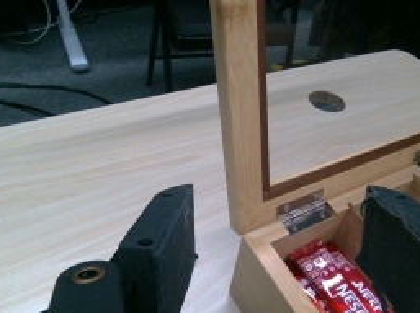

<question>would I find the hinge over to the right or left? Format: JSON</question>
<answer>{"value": "right"}</answer>
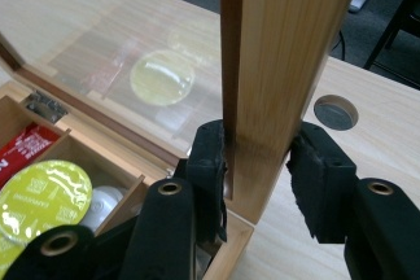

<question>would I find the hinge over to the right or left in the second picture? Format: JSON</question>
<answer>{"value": "left"}</answer>
